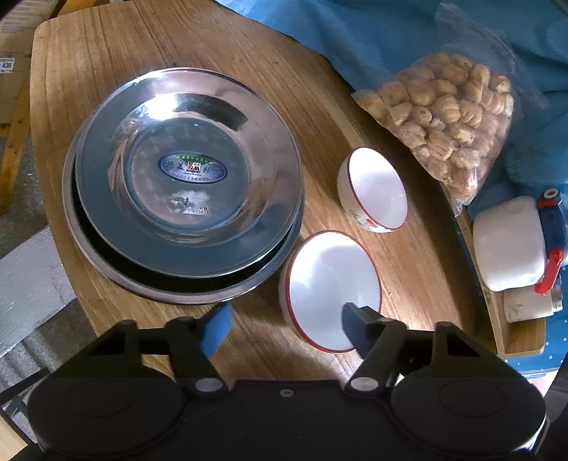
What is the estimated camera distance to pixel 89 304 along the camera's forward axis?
0.125m

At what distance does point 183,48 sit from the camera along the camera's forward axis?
20.3 cm

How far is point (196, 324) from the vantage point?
0.101m

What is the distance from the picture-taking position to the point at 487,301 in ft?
0.947

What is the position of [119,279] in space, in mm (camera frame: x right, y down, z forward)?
(-85, 18, 115)

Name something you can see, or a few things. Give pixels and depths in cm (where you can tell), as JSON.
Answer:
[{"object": "wooden table", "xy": [419, 270], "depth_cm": 30.2}, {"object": "raised wooden shelf", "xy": [518, 340]}]

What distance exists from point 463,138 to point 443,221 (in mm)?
200

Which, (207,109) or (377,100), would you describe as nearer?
(207,109)

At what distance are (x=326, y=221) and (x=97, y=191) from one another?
185 mm

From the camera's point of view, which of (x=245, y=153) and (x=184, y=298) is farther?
(x=245, y=153)

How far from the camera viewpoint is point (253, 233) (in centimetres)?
17.1

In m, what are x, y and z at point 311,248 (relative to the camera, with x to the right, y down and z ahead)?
(0.016, 0.003, 0.179)

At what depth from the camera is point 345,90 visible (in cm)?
32.6

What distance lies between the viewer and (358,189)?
0.843 ft

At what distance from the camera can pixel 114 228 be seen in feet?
0.408

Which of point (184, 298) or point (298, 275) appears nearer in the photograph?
point (184, 298)

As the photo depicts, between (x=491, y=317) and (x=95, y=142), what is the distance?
477mm

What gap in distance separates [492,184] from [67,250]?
1.441 feet
